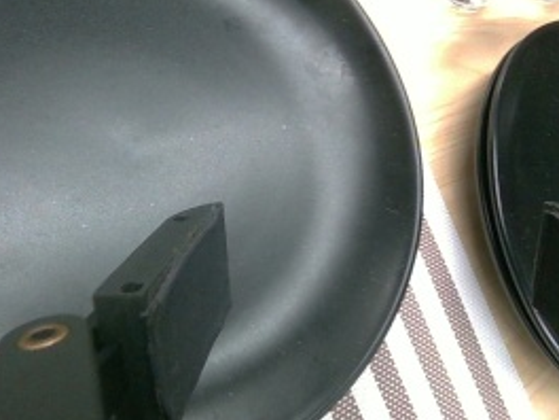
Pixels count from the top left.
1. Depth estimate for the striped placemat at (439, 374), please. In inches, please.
7.6
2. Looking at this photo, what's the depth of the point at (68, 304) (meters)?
0.146
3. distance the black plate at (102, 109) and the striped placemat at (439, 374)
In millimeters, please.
168
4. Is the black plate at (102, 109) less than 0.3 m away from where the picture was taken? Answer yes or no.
Yes
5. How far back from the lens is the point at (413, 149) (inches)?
7.1
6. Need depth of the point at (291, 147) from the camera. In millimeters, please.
183
